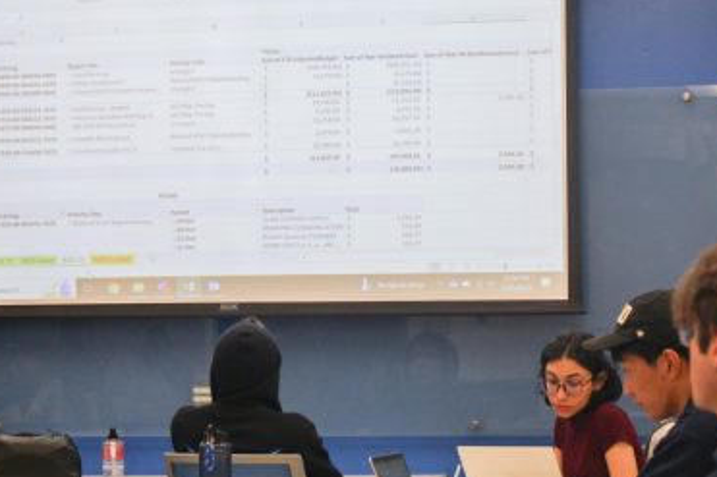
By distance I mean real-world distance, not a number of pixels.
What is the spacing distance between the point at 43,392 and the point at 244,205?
1185mm

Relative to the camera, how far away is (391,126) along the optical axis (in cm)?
672

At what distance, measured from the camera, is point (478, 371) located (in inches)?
265

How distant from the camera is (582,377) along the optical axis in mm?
4949

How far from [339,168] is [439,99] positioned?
49 centimetres

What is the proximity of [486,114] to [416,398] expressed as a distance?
117 cm

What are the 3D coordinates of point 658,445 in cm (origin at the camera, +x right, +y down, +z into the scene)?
(56, 39, 313)

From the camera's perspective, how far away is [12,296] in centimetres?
702

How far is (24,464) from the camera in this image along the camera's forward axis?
4.72 metres

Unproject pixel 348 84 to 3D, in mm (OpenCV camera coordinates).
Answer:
(-38, -616, 6773)

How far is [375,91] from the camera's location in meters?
6.75

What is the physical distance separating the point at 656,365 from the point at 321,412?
342 centimetres

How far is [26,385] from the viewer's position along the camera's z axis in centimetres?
713

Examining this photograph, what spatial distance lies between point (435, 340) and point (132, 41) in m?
1.74

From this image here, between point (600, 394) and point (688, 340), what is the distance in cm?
271

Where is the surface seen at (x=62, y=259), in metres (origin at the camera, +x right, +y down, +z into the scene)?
(-1.20, 0.09, 6.97)

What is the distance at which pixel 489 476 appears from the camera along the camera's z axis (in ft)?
13.5

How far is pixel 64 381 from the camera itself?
23.3 ft
